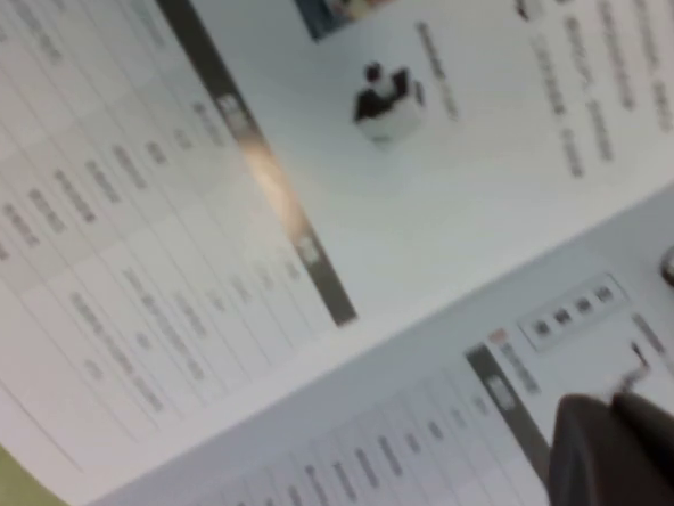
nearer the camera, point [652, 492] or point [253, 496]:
point [652, 492]
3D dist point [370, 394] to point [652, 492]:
14.3 cm
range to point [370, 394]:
22.5 cm
